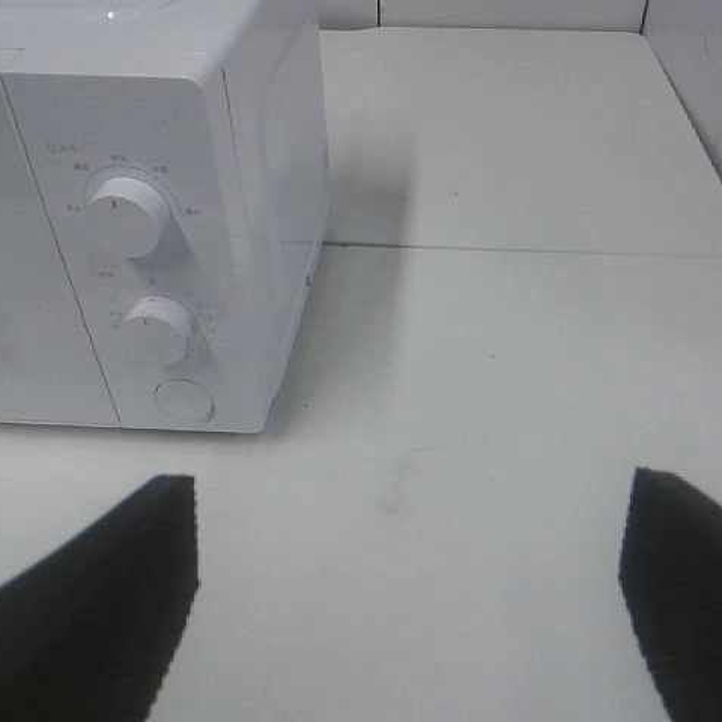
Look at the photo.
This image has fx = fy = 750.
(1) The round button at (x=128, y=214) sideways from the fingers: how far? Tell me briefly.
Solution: 131 mm left, roughly.
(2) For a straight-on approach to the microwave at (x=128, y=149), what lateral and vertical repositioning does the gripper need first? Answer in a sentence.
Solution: I'd say 129 mm left and 25 mm up.
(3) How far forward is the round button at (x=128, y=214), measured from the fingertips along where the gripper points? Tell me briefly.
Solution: 262 mm along the approach axis.
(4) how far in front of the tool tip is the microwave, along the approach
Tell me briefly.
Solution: The microwave: 269 mm.
